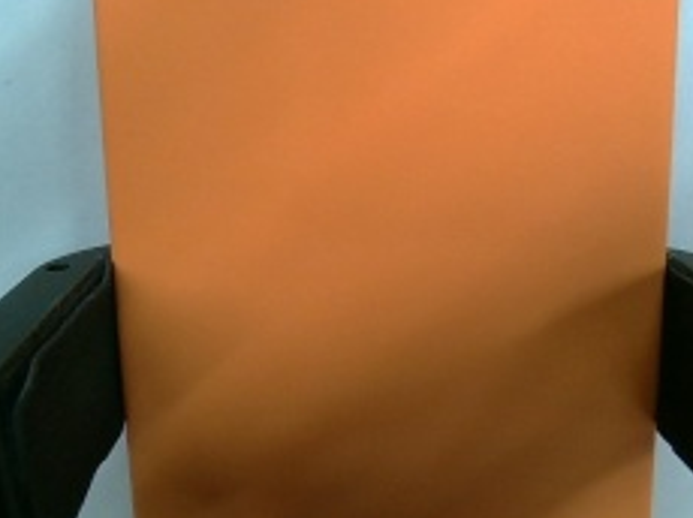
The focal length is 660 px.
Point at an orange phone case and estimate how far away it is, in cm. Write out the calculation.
Pixel: (384, 88)
Edges: (119, 286), (658, 286)
Span in pixels = 658 - 119 = 539 px
Real span: about 7.0 cm
Depth = focal length * real span / span in pixels = 660 * 7.0 / 539 = 8.6 cm
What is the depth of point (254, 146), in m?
0.081
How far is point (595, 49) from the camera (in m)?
0.079
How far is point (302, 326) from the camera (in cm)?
8.5
